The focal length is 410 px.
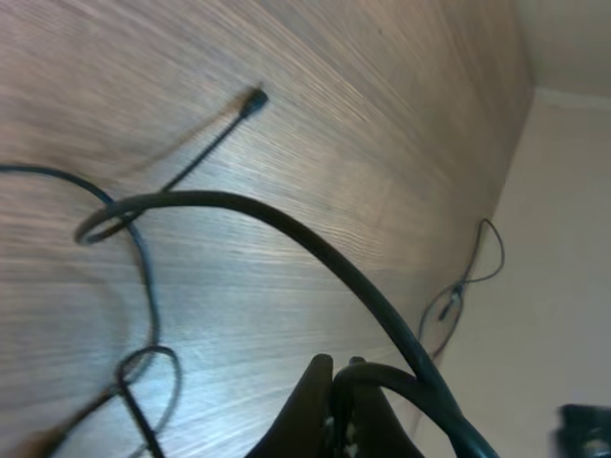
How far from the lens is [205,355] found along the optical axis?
29.4cm

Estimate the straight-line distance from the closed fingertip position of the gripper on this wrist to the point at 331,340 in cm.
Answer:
34.3

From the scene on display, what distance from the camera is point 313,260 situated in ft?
1.178

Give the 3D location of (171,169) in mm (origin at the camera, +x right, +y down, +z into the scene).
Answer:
(-71, -32, 229)

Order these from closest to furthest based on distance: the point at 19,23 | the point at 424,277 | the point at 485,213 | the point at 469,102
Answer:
the point at 19,23 < the point at 469,102 < the point at 424,277 < the point at 485,213

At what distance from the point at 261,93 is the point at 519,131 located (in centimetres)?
67.9

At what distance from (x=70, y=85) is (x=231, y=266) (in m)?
0.143

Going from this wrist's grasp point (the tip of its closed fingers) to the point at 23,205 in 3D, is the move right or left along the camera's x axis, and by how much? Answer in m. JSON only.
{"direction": "left", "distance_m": 0.125}

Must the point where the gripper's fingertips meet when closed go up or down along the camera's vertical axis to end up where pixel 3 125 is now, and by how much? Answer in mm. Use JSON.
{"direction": "up", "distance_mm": 74}

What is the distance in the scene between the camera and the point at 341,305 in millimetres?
422

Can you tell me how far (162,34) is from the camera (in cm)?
20.4

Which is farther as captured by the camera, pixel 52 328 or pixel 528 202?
pixel 528 202

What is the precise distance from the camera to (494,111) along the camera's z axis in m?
0.607

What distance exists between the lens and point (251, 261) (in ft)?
0.982

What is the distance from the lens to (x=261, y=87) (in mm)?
258

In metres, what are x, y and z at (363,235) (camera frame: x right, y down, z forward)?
(0.059, 0.007, 0.412)

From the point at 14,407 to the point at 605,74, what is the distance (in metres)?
0.841

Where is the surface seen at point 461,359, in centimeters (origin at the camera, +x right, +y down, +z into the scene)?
(30.9, 25.8, 78.9)

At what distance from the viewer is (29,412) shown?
0.212 m

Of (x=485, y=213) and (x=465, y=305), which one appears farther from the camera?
(x=465, y=305)

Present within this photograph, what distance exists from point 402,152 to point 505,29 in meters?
0.291

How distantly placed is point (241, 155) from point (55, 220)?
10.8cm

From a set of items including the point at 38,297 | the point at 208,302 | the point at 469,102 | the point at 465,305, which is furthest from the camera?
the point at 465,305

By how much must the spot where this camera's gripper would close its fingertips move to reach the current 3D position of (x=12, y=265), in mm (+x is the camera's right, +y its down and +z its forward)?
(-132, -18, 92)

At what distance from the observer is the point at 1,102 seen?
6.57 inches
